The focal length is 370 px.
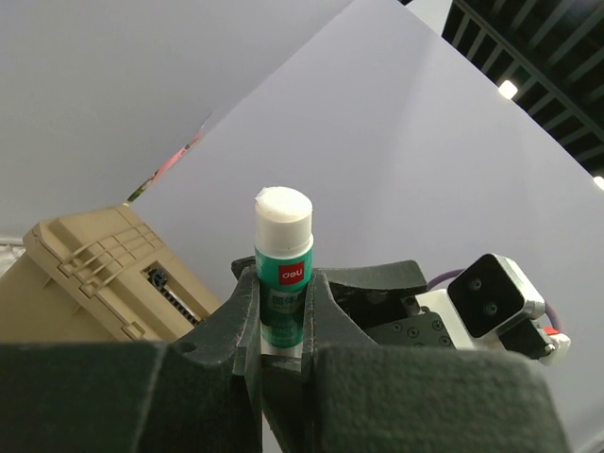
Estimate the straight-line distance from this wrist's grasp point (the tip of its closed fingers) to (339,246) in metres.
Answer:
0.667

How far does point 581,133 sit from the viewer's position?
2.459 metres

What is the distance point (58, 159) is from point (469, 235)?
0.804 m

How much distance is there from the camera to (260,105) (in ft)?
2.838

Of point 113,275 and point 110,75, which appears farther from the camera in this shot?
point 110,75

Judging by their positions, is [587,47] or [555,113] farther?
[555,113]

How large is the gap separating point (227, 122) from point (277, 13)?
260mm

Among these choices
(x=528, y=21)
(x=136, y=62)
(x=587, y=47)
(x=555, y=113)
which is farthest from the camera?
(x=555, y=113)

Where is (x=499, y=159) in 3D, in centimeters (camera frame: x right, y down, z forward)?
(40.3, -14.7, 76.1)

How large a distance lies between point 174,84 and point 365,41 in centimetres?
43.0

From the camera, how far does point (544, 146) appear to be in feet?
2.447

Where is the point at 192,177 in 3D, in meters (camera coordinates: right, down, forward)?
(-0.269, -0.127, 0.885)

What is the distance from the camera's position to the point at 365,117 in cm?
81.7

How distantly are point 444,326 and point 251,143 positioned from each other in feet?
2.375

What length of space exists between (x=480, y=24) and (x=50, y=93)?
2.789 metres

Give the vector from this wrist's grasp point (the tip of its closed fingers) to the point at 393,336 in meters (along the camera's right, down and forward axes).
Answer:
(0.058, 0.043, 0.068)

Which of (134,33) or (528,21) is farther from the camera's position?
(528,21)

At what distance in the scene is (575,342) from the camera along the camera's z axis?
718 millimetres

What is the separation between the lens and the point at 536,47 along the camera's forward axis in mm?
2392

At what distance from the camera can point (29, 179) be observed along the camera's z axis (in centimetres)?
65.1

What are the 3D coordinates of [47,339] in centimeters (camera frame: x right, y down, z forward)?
(-37.6, 15.8, 53.4)

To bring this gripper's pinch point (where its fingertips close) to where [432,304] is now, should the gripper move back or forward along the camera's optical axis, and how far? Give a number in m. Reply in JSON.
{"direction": "forward", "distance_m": 0.097}

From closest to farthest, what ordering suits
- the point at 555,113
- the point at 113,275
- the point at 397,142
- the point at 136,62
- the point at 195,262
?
the point at 113,275 < the point at 136,62 < the point at 397,142 < the point at 195,262 < the point at 555,113

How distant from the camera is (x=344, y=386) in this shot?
0.101 ft

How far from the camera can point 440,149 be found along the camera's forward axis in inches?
30.87

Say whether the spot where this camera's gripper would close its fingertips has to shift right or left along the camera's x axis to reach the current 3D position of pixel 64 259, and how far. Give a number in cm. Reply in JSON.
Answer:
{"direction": "left", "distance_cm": 31.8}

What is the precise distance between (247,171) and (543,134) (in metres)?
0.632
